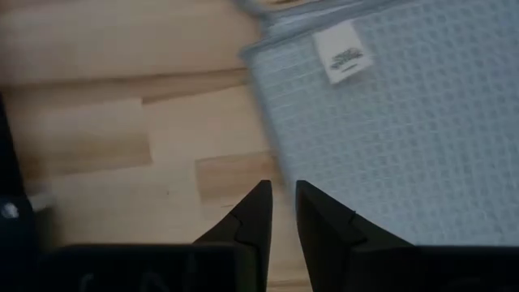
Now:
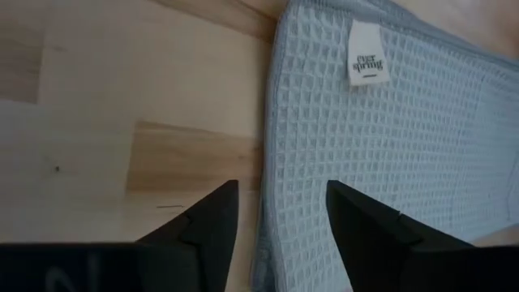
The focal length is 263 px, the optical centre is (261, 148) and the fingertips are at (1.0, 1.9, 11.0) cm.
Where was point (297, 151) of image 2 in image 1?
[305, 151]
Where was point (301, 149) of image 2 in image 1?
[308, 148]
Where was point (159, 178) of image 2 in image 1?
[216, 189]
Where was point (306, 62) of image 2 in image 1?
[283, 85]
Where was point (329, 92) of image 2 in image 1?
[317, 96]
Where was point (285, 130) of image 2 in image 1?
[287, 139]
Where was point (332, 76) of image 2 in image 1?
[314, 83]
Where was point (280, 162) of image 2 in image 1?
[292, 163]
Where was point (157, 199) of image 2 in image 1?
[220, 201]
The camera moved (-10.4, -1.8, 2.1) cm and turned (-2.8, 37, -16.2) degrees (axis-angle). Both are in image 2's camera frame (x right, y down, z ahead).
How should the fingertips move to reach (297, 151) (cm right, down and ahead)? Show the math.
Same point in image 1: (305, 151)
Lens distortion: small
Without the rotation = (305, 151) rotated by (2.8, -37, 16.2) degrees = (126, 124)
Disparity in x = 126 − 297 = -171 px
Pixels from centre = 126 − 261 = -135 px
Depth = (focal length × move right − pixels from centre × move ahead) ÷ disparity = (263 × (-10.4) − (-135) × 2.1) ÷ (-171) = (-2735.2 − (-283.5)) ÷ (-171) = -2451.7 ÷ (-171) = 14.3 cm
Right of the camera = (x − centre x) × depth ÷ focal length = (297 − 261) × 14.3 ÷ 263 = 2.0 cm
Down from the camera = (y − centre y) × depth ÷ focal length = (151 − 148) × 14.3 ÷ 263 = 0.2 cm
From the fingertips = (right, down, depth) − fingertips = (2.0, 0.2, 14.3) − (1.0, 1.9, 11.0) = (1.0, -1.7, 3.3) cm
Between the fingers? no
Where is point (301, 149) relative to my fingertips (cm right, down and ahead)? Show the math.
Same point in image 1: (308, 148)
Lens distortion: small
Without the rotation = (308, 148) rotated by (2.8, -37, 16.2) degrees = (130, 122)
Disparity in x = 130 − 301 = -171 px
Pixels from centre = 130 − 261 = -131 px
Depth = (focal length × move right − pixels from centre × move ahead) ÷ disparity = (263 × (-10.4) − (-131) × 2.1) ÷ (-171) = (-2735.2 − (-275.1)) ÷ (-171) = -2460.1 ÷ (-171) = 14.4 cm
Right of the camera = (x − centre x) × depth ÷ focal length = (301 − 261) × 14.4 ÷ 263 = 2.2 cm
Down from the camera = (y − centre y) × depth ÷ focal length = (149 − 148) × 14.4 ÷ 263 = 0.1 cm
From the fingertips = (right, down, depth) − fingertips = (2.2, 0.1, 14.4) − (1.0, 1.9, 11.0) = (1.2, -1.8, 3.4) cm
Between the fingers? no
